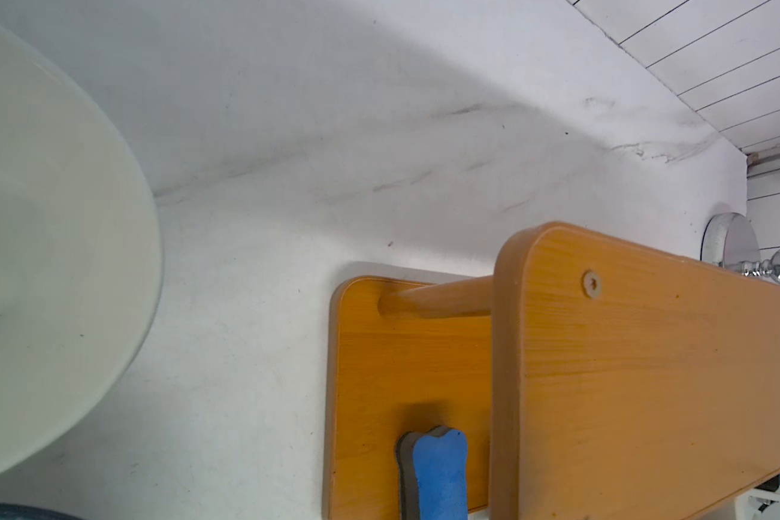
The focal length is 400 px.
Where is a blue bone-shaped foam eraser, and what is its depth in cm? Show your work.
Pixel: (431, 453)
Endpoints: (400, 503), (467, 500)
Size in pixels = sqrt((467 - 400)^2 + (503 - 500)^2) = 67 px
Physical size: about 3.6 cm
Depth = focal length * physical size / size in pixels = 400 * 3.6 / 67 = 21.5 cm
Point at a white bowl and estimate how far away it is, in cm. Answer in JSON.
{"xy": [8, 246], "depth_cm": 14.6}
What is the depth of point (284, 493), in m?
0.202
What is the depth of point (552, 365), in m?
0.109
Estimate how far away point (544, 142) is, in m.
0.335
